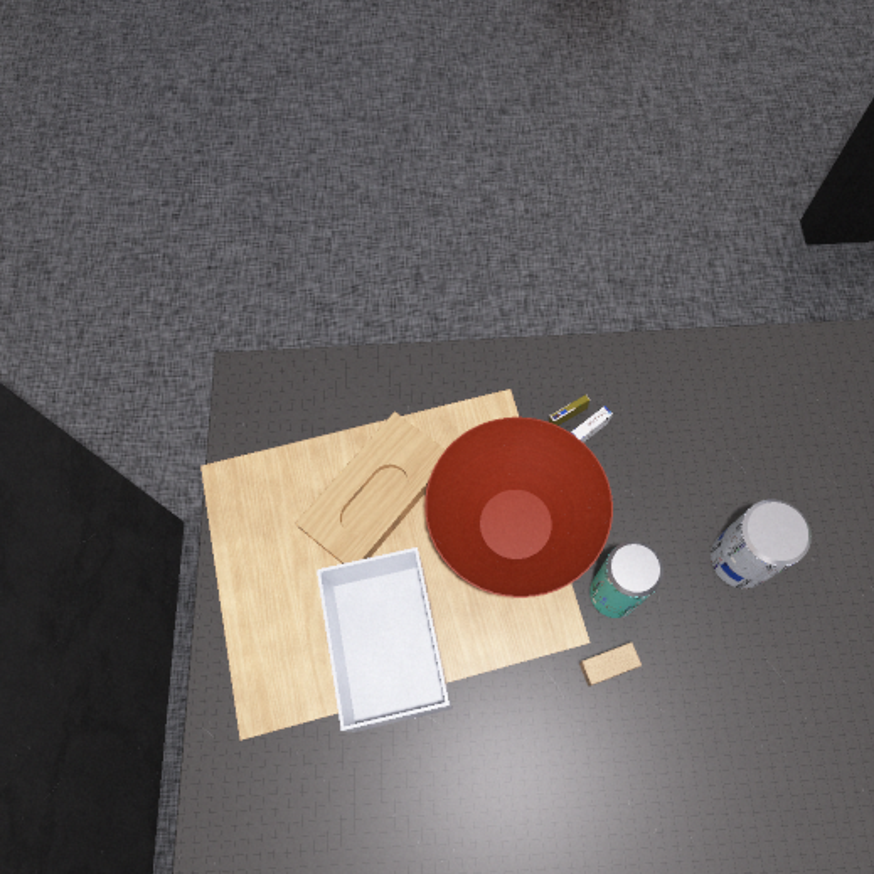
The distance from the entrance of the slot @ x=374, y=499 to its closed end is 11 millimetres.
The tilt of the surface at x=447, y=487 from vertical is 33 degrees.
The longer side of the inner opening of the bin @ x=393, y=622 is 149 millimetres.
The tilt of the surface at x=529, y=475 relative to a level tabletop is 51 degrees.
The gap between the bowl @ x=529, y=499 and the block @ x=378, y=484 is 39 millimetres.
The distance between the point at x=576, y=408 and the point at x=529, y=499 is 120 millimetres.
